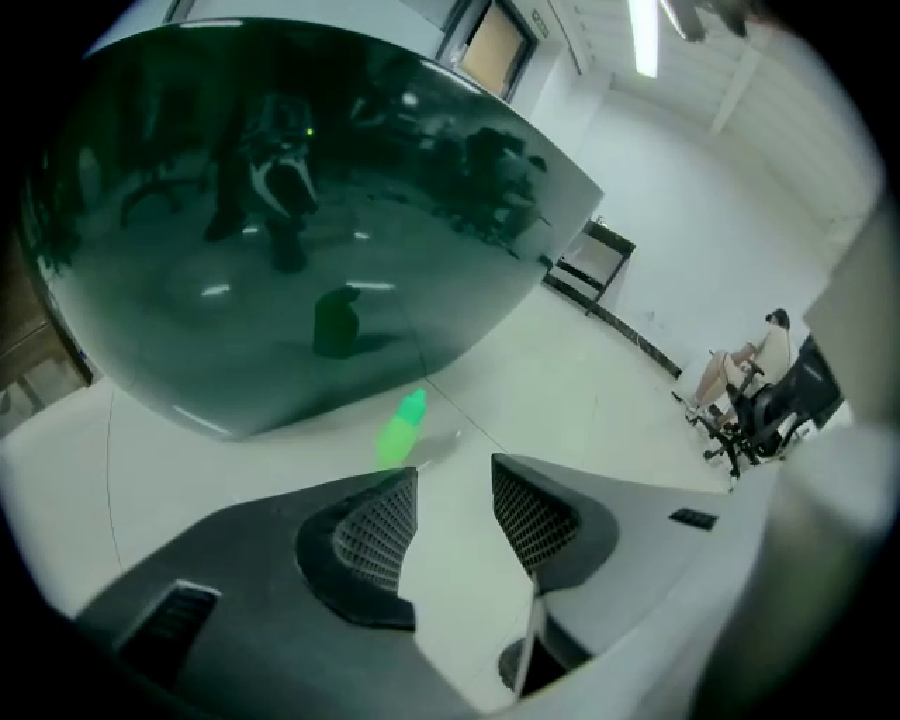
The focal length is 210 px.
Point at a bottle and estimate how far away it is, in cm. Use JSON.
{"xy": [395, 440], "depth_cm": 23.6}
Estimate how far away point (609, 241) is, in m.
1.501
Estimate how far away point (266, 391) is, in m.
0.233
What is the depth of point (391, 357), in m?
0.365
